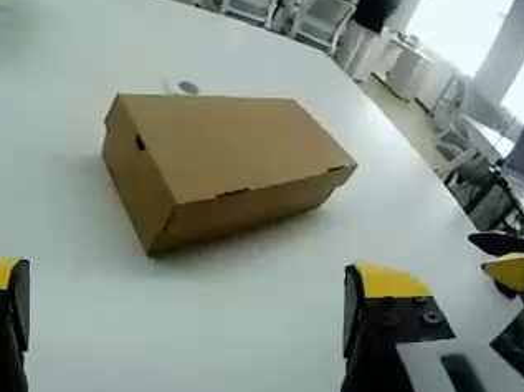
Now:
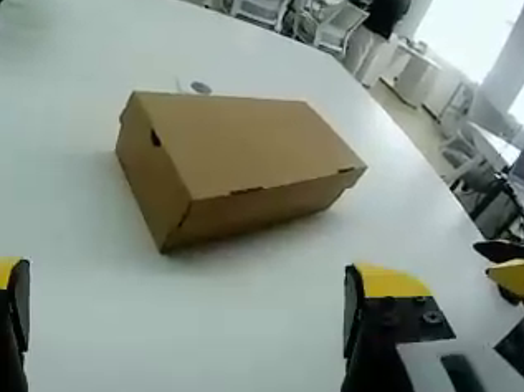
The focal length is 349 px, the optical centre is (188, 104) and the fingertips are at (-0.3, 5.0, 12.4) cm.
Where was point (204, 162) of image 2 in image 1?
[189, 165]
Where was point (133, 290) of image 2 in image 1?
[120, 294]
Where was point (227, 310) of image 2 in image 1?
[216, 312]
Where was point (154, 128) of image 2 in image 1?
[139, 132]
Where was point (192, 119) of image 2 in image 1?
[178, 121]
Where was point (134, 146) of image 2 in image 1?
[120, 150]
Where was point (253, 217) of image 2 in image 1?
[240, 219]
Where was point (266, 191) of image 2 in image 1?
[253, 192]
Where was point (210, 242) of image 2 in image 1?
[196, 245]
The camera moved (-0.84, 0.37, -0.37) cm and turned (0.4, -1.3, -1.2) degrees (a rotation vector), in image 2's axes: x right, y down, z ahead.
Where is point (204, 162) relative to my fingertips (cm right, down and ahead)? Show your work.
Same point in image 1: (189, 165)
Lens distortion: small
Corrected for the turn = (189, 165) rotated by (-0.4, 1.3, 1.2) degrees = (196, 168)
Parallax in x = 196 - 204 = -8 px, too small to triangulate
Estimated depth ≈ 32.3 cm
Right of the camera = (x - centre x) * depth / focal length = (204 - 188) * 32.3 / 349 = 1.5 cm
Down from the camera = (y - centre y) * depth / focal length = (162 - 104) * 32.3 / 349 = 5.4 cm
Offset = (right, down, depth) - fingertips = (1.5, 5.4, 32.3) - (-0.3, 5.0, 12.4) = (1.8, 0.4, 19.9) cm
Between the fingers? no
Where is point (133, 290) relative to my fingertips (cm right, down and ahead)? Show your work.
Same point in image 1: (120, 294)
Lens distortion: too large to triangulate
Estimated depth ≈ 28.2 cm
Right of the camera ≈ -5.0 cm
Down from the camera ≈ 16.9 cm
Offset = (right, down, depth) - fingertips = (-5.0, 16.9, 28.2) - (-0.3, 5.0, 12.4) = (-4.7, 11.9, 15.8) cm
Between the fingers? no
